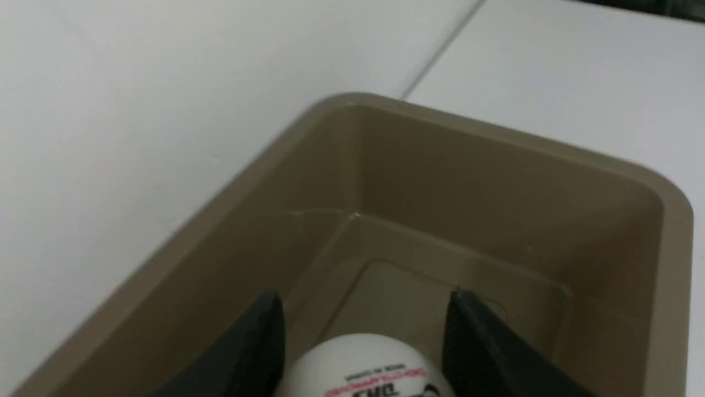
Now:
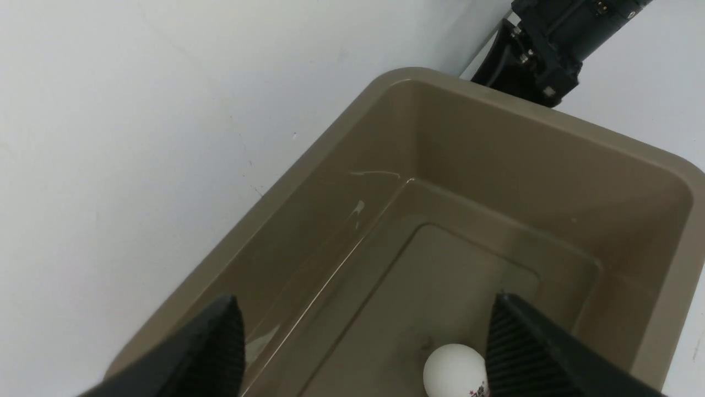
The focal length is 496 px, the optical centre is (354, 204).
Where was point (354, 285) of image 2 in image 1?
[298, 339]
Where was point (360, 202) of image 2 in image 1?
[298, 242]
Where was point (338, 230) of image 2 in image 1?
[275, 272]
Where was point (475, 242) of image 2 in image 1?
[431, 277]
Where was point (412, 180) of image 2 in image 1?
[356, 215]
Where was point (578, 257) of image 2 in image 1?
[542, 285]
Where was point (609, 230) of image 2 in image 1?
[572, 251]
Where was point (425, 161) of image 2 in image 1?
[368, 193]
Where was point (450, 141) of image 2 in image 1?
[394, 167]
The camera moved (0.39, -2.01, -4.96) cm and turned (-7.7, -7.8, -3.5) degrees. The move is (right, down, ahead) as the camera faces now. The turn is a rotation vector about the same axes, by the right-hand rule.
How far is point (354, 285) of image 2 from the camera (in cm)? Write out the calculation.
Same point in image 1: (298, 339)
Lens distortion: small
Without the rotation = (298, 339) rotated by (7.7, 7.8, 3.5) degrees = (361, 267)
Parallax in y = 267 - 285 = -18 px
Pixels from centre = 267 - 204 = 63 px
Depth = (focal length · move down - pixels from centre · move ahead) / parallax = (496 · (-2.01) - 63 · (-4.96)) / (-18) = (-996.96 - (-312.48)) / (-18) = -684.48 / (-18) = 38.0 cm
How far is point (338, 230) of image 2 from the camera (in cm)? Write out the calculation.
Same point in image 1: (275, 272)
Lens distortion: small
Without the rotation = (275, 272) rotated by (7.7, 7.8, 3.5) degrees = (342, 202)
Parallax in y = 202 - 230 = -28 px
Pixels from centre = 202 - 204 = -2 px
Depth = (focal length · move down - pixels from centre · move ahead) / parallax = (496 · (-2.01) - (-2) · (-4.96)) / (-28) = (-996.96 - 9.92) / (-28) = -1006.88 / (-28) = 36.0 cm
